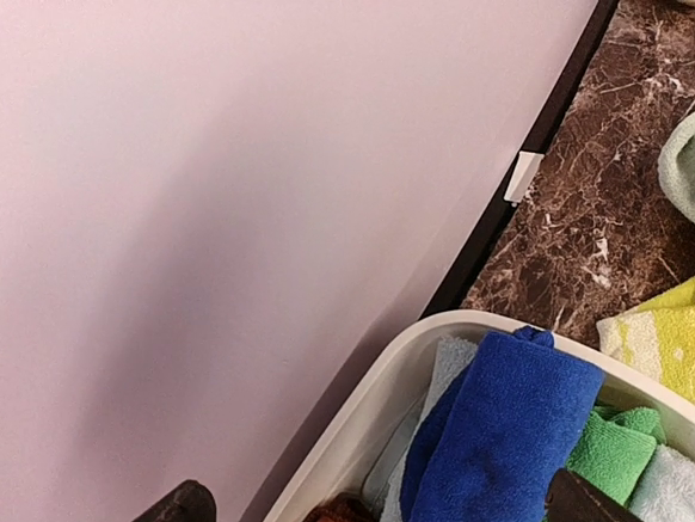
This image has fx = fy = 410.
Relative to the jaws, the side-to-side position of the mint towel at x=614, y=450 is 4.7 in to the right.
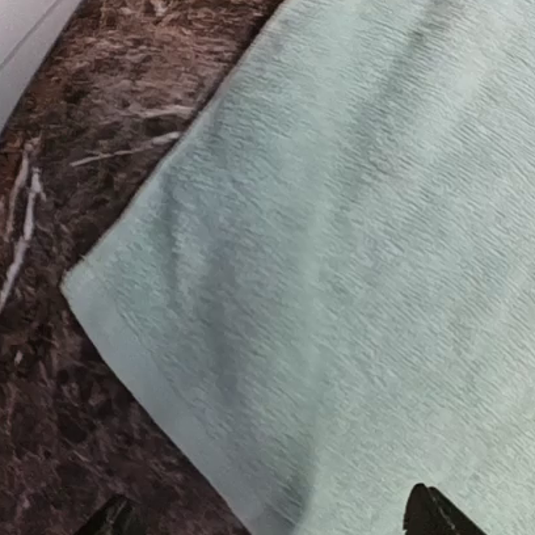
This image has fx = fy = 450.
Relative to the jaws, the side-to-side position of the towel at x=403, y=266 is 1.6 in to the right.
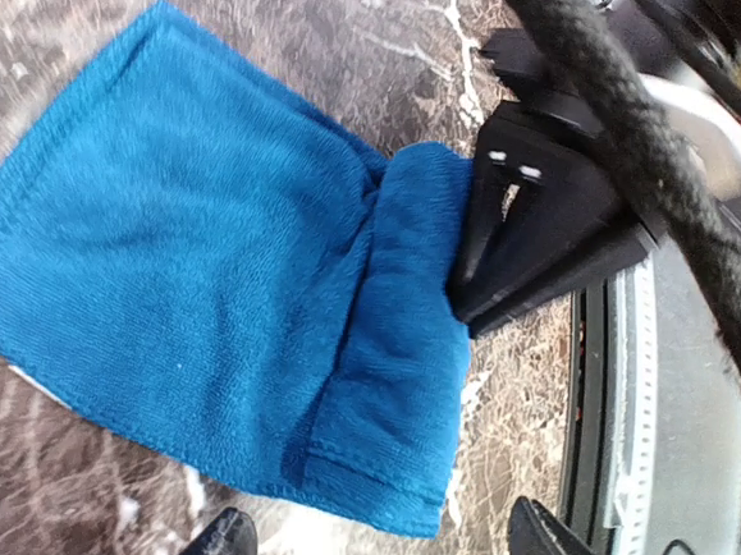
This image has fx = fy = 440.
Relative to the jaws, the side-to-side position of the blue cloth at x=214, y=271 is 2.3 in to the left.
